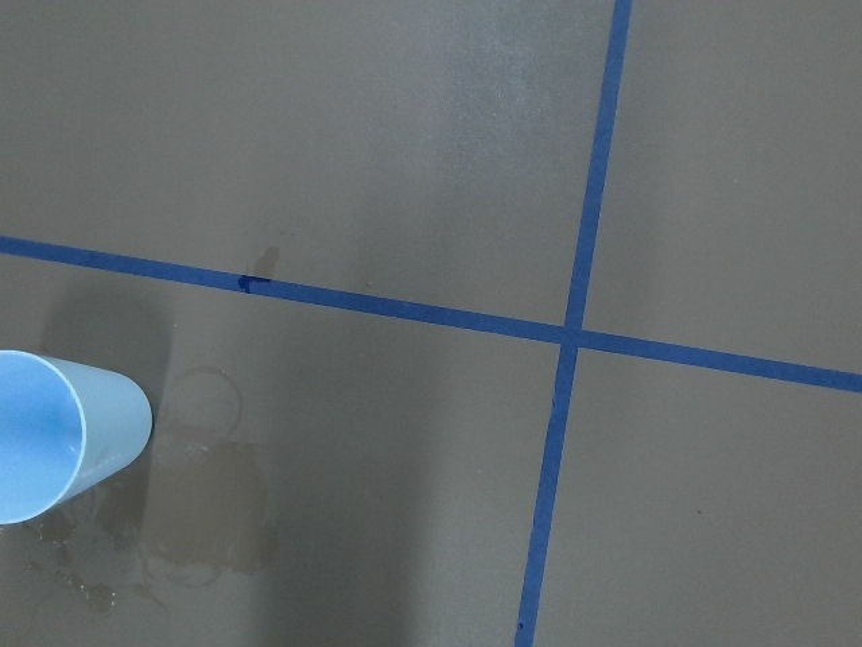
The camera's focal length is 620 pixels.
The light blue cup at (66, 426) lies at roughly 35.6 cm from the camera.
